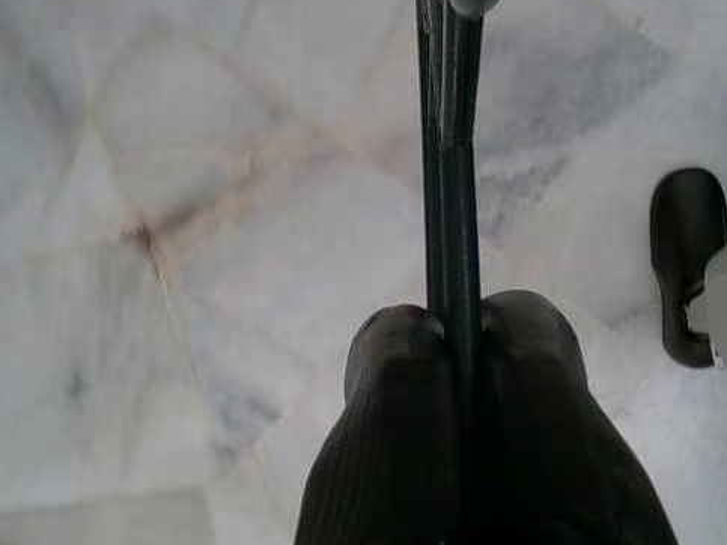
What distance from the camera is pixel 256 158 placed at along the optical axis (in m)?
0.681

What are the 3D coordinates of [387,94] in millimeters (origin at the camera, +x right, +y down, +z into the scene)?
(26, -184, 635)

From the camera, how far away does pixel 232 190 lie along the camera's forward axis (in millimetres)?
694

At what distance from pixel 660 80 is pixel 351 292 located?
37.8 centimetres

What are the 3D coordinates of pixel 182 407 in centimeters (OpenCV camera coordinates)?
(-21.1, 15.9, 73.0)

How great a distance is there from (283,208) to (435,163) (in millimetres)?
601

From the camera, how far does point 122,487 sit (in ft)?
2.511

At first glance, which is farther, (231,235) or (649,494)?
(231,235)

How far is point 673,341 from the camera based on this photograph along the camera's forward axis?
0.572 meters

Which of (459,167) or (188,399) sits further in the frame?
(188,399)

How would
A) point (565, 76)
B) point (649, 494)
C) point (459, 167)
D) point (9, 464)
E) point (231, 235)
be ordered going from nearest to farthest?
point (649, 494)
point (459, 167)
point (565, 76)
point (231, 235)
point (9, 464)

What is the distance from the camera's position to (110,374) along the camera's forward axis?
753 mm

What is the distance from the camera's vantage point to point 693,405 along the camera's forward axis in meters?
0.588

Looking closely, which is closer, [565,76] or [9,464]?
[565,76]

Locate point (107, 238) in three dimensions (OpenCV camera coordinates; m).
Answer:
(-0.301, -0.040, 0.749)

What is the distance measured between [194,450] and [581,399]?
2.395 feet

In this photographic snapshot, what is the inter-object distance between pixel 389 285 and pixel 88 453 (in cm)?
43.9

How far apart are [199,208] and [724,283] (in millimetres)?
541

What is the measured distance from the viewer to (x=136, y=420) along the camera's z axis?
2.459 ft

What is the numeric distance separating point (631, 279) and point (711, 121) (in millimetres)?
168

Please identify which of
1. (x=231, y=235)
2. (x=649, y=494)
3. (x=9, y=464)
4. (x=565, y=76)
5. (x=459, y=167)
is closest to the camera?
(x=649, y=494)

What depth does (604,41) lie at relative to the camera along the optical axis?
1.886ft

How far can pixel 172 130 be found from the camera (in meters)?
0.704
